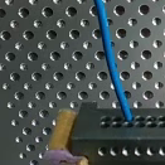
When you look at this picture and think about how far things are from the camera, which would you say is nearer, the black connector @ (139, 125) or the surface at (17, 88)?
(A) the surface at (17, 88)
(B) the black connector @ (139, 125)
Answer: B
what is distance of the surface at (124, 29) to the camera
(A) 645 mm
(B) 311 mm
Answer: B
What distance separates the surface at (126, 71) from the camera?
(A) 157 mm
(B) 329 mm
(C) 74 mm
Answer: B
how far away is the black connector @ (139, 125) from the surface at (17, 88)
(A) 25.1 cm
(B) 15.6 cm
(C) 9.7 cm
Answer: A
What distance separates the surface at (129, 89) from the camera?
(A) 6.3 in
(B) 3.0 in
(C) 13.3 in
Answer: C
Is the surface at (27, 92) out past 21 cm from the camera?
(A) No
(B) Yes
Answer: B
